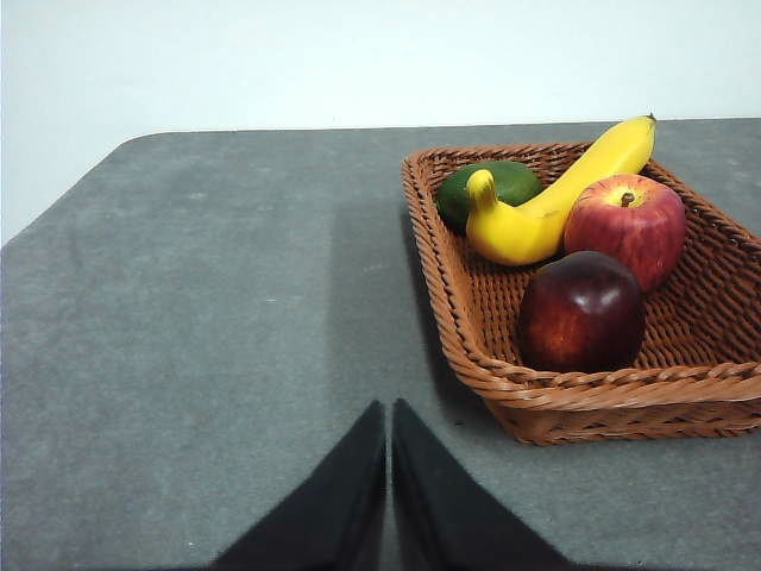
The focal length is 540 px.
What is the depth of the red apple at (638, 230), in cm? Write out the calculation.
Actual size ≈ 6.8 cm
Opposite edges: (578, 200), (682, 252)
Size in pixels = sqrt((682 - 578)^2 + (252 - 200)^2) = 116 px
Depth = focal length * actual size / size in pixels = 540 * 6.8 / 116 = 31.7 cm
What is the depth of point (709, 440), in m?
0.266
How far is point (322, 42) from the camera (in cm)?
64.1
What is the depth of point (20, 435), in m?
0.269
